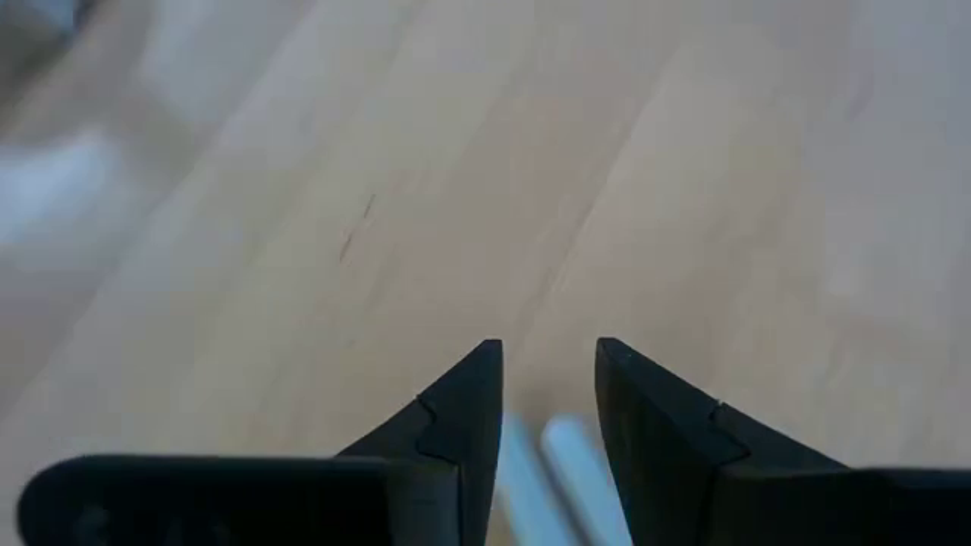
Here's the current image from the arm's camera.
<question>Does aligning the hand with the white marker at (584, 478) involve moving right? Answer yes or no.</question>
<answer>yes</answer>
